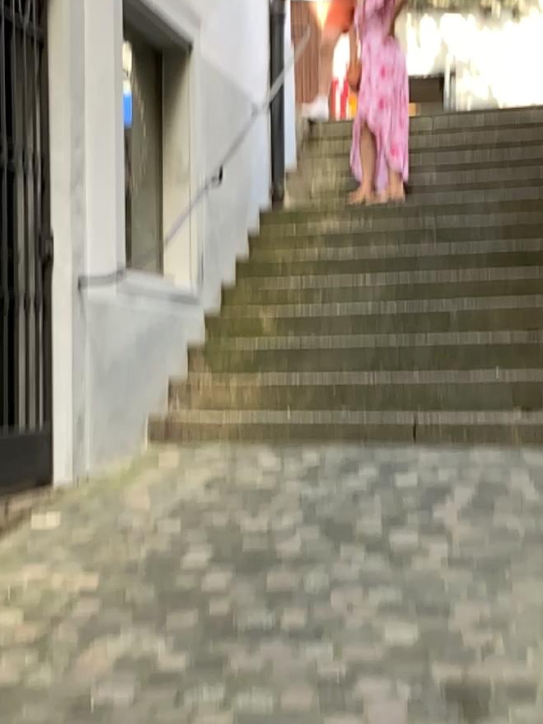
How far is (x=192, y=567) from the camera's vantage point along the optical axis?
3963 mm

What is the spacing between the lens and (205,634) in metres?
3.35

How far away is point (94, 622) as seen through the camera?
3.49 metres

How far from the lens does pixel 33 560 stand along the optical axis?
413 centimetres
